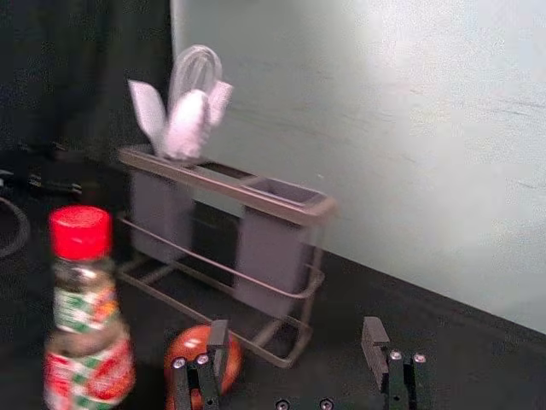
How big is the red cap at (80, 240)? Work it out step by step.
True span ≈ 3.5 cm
Opposite edges: (80, 206), (80, 260)
Span in pixels = 260 - 206 = 54 px
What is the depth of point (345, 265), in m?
0.532
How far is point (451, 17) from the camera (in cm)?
64.6
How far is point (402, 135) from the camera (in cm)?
74.3
